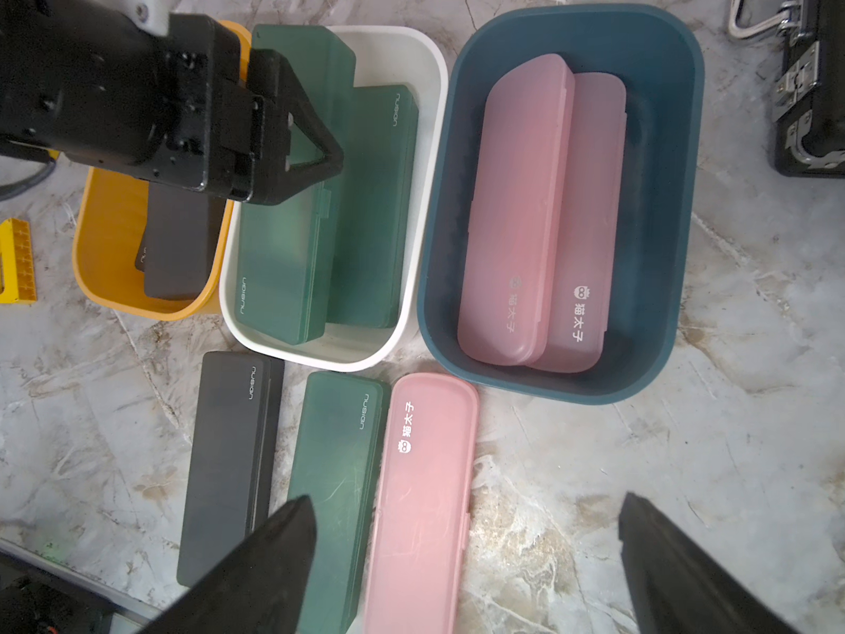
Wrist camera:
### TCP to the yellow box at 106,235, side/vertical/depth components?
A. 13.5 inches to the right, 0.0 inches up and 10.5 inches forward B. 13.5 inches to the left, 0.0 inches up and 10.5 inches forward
B

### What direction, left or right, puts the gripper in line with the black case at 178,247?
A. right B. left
B

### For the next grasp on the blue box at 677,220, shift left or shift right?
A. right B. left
A

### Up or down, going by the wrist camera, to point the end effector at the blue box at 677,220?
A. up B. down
A

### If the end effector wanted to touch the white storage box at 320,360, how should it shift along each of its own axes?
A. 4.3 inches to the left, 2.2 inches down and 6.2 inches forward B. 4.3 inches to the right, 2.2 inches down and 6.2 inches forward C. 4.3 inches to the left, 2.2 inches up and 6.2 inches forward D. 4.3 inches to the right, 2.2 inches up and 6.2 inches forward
A

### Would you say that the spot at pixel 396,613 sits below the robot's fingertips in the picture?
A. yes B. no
A

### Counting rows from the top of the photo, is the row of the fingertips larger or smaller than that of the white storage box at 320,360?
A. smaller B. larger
B

